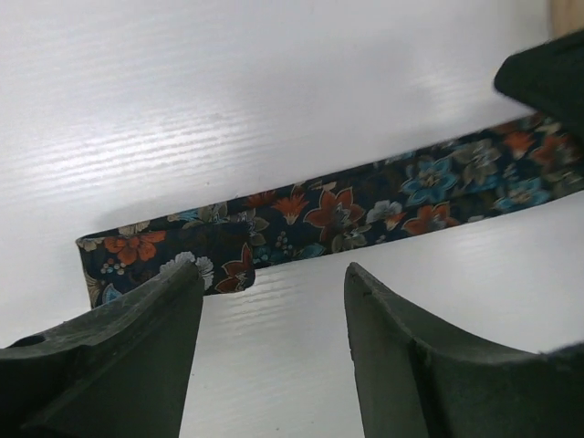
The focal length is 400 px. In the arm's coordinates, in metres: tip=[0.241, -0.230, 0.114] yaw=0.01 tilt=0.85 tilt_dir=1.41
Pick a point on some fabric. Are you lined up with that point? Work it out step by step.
Fabric: pixel (484, 175)
Spot straight below the gripper: (255, 250)
Offset right in the image ≈ 0.150 m
Offset up in the image ≈ 0.042 m
Image right, in the arm's axes = (cos(yaw), sin(yaw)) = (cos(0.01), sin(0.01)) = (1.000, 0.010)
Image up, in the arm's axes = (-sin(yaw), cos(yaw)) = (-0.010, 1.000)
Move = offset right * image right + offset up * image up = 0.150 * (1.000, 0.010) + 0.042 * (-0.010, 1.000) = (0.150, 0.044) m
Target = tip + move = (0.241, -0.230) + (0.150, 0.044) = (0.391, -0.186) m
Distance to move = sqrt(0.150^2 + 0.044^2) = 0.156 m
Lined up (within 0.02 m)? 0.156 >= 0.02, so no
